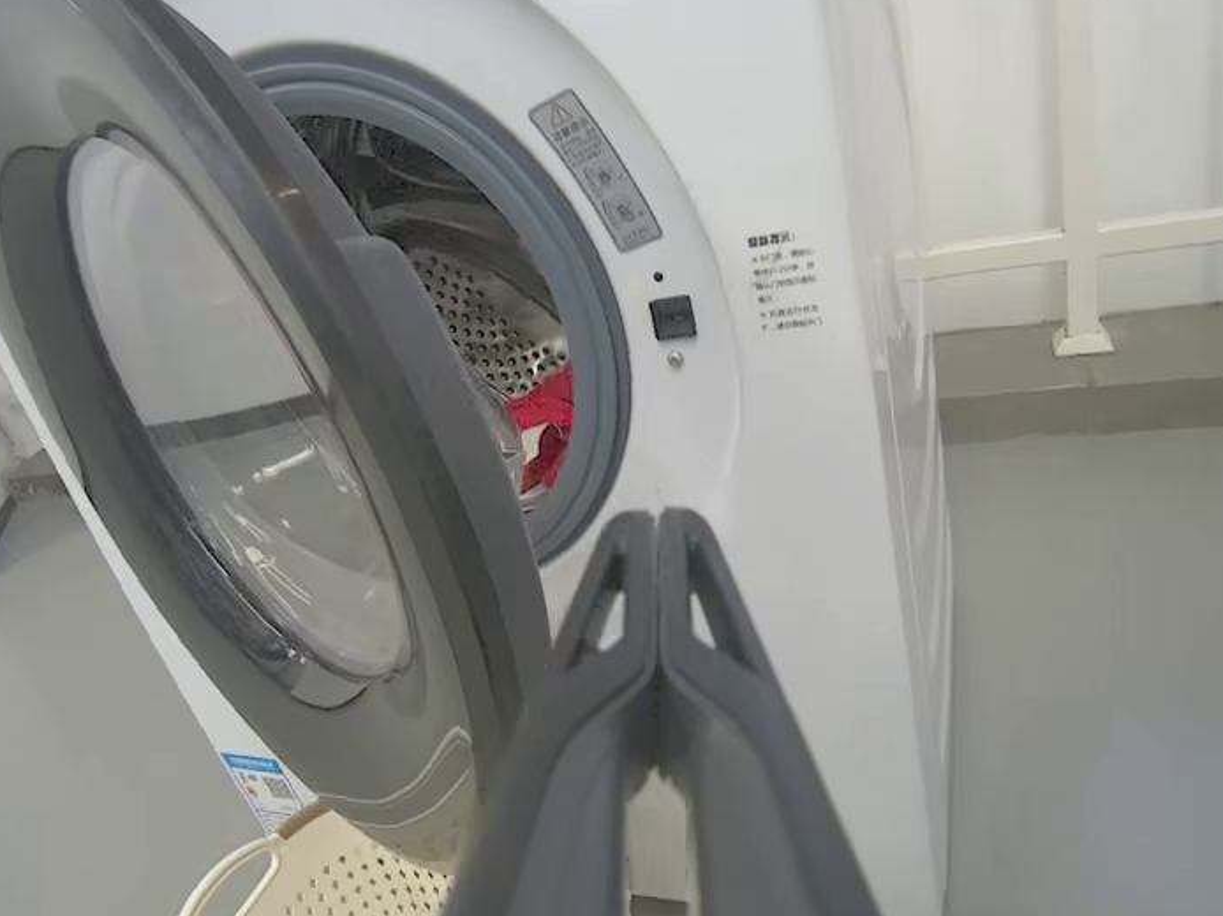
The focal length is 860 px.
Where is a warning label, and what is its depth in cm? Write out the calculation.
Location: (570, 129)
Edges: (549, 99), (646, 244)
Apparent span = √((646 − 549)² + (244 − 99)²) = 174 px
Actual span ≈ 7.9 cm
Depth = focal length × actual span / apparent span = 860 × 7.9 / 174 = 39.0 cm
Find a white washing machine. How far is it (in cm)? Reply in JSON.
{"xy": [656, 152], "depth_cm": 37.9}
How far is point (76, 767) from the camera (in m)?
0.927
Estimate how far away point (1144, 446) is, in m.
1.021
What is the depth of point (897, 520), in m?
0.418
